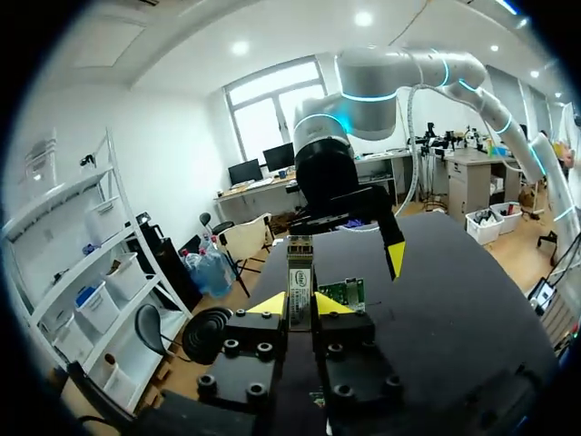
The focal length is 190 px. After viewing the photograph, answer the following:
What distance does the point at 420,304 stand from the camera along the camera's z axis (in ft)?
1.02

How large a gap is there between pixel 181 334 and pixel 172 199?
157.3cm

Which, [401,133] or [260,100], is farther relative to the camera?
[260,100]

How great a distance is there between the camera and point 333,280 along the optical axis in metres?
0.47

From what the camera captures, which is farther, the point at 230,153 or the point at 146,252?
the point at 230,153

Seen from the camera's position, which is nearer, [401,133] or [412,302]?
[412,302]

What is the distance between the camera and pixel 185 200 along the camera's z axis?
2204 mm

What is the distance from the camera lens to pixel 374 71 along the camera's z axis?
7.54 inches

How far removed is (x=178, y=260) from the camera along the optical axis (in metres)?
1.52

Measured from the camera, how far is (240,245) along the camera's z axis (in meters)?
1.45

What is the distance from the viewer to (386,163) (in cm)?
254.3

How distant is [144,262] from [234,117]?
9.357ft

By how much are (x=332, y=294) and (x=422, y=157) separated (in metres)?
2.65

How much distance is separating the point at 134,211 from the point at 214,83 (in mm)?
2350

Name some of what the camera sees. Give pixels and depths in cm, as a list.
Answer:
- module (299, 282): 10.9 cm

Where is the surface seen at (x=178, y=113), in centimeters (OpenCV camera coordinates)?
(-176.8, -159.4, 204.0)

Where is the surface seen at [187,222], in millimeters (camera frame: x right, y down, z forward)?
(-1458, 11, 2190)

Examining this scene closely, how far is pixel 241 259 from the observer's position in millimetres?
1530
